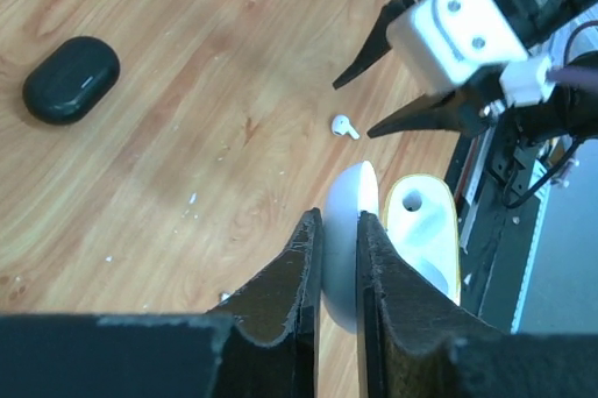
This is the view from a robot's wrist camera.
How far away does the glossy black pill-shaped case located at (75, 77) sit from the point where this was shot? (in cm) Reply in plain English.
The camera sees the glossy black pill-shaped case located at (75, 77) at a depth of 31.8 cm.
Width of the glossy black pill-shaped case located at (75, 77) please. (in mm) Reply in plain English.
The glossy black pill-shaped case located at (75, 77) is roughly 39 mm across.
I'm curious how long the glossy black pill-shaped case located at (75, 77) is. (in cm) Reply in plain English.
The length of the glossy black pill-shaped case located at (75, 77) is about 6.6 cm.
